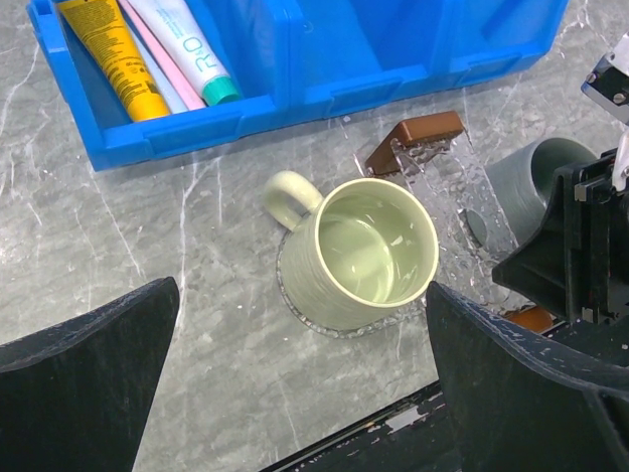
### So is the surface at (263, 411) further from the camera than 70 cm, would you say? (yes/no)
no

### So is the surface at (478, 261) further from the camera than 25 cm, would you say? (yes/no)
yes

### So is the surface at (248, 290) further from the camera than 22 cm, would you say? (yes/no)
yes

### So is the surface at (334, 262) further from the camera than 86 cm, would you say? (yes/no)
no

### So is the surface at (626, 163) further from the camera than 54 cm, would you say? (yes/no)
no

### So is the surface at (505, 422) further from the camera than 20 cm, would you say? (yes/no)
no

